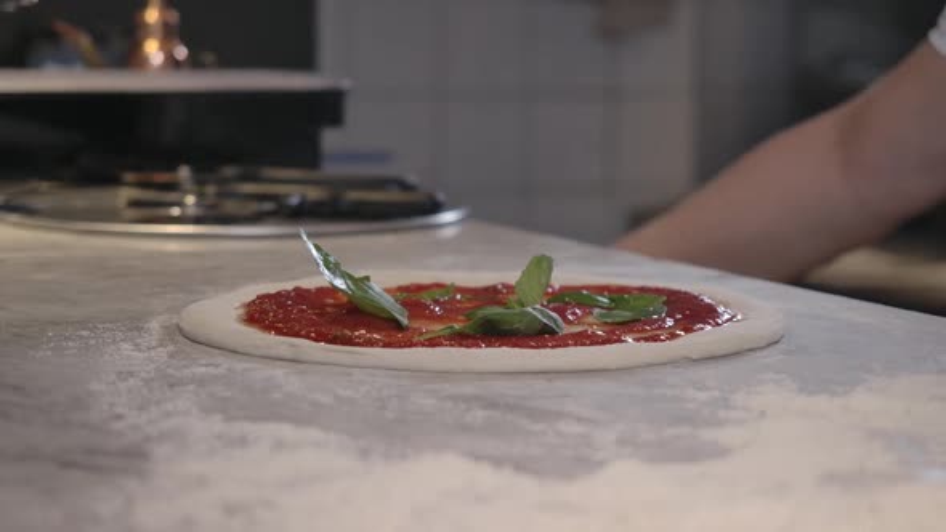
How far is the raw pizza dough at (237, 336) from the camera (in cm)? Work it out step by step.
Opposite edges: (178, 320), (785, 320)
True size ≈ 31.2 cm
Apparent size = 785 − 178 = 607 px
Focal length ≈ 1420 px
Depth = focal length × true size / apparent size = 1420 × 31.2 / 607 = 73.0 cm
